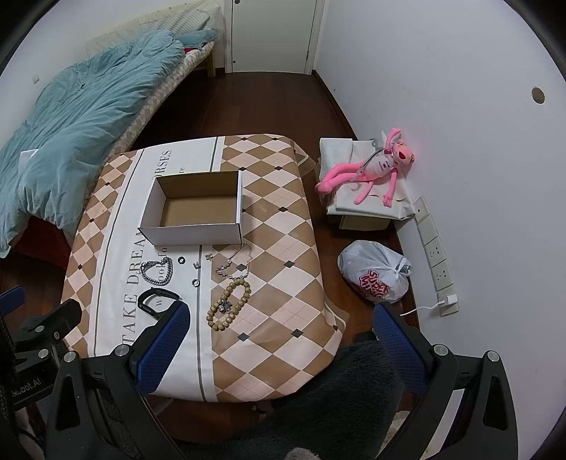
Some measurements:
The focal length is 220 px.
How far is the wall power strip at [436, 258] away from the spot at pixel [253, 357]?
672 mm
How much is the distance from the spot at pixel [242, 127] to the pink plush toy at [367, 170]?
871 mm
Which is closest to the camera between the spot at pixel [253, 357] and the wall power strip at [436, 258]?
the spot at pixel [253, 357]
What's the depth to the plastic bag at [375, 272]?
681 mm
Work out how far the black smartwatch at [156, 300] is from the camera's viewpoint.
325 mm
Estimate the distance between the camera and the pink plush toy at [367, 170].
810 mm
